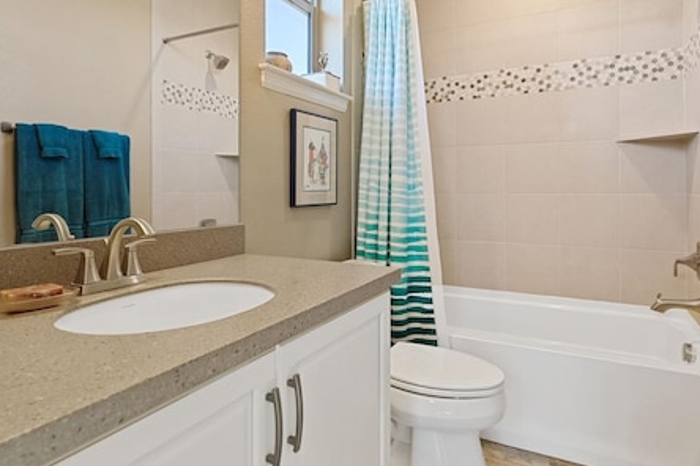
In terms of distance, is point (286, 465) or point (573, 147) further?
point (573, 147)

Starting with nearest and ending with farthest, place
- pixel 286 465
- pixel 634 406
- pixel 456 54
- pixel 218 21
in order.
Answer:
pixel 286 465 < pixel 218 21 < pixel 634 406 < pixel 456 54

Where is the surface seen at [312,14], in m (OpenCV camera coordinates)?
(-0.19, -1.08, 2.17)

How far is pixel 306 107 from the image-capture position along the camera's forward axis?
6.30ft

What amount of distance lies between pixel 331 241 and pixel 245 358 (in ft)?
4.93

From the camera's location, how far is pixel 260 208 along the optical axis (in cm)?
169

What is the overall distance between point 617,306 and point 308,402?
7.22 ft

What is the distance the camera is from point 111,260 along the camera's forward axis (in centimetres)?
104

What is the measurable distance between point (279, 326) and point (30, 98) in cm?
74

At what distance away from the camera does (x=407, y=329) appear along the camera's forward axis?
2.19 m

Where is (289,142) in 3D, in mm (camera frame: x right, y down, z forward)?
(-249, -372, 1817)

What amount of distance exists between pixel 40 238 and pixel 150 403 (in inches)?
25.3

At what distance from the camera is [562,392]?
2.02 m

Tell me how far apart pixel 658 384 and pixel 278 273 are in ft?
5.18

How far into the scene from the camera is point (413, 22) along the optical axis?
2.23 m

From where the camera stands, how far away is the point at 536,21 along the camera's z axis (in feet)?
8.54

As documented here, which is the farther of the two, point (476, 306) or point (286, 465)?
point (476, 306)

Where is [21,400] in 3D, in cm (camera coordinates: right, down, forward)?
(-35, 18, 49)

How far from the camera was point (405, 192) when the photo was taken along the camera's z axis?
2214mm

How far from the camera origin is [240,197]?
62.3 inches

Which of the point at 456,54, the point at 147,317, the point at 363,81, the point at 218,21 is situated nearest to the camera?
the point at 147,317

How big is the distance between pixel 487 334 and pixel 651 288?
3.10 feet

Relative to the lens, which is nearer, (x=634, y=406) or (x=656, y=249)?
(x=634, y=406)
